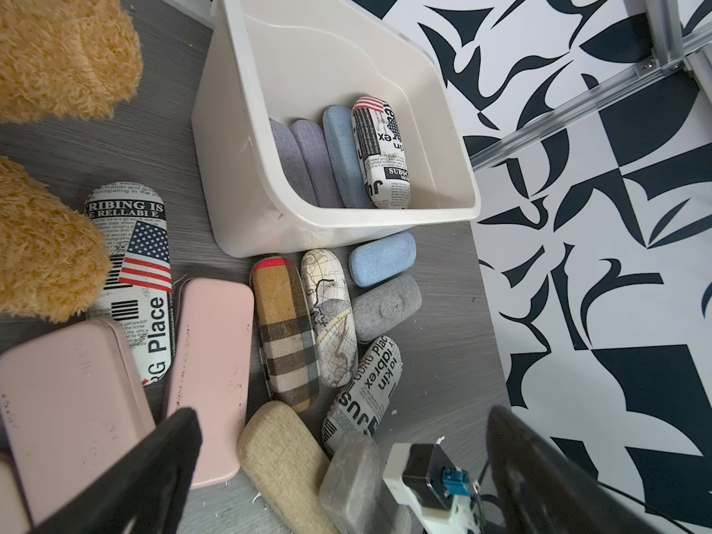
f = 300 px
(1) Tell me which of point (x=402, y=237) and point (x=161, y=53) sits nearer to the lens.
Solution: point (x=161, y=53)
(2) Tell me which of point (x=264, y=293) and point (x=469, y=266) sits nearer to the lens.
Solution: point (x=264, y=293)
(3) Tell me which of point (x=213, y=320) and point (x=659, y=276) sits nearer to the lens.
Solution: point (x=213, y=320)
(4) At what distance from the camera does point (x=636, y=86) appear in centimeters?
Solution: 63.9
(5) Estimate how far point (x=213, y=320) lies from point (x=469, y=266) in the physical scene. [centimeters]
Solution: 62.3
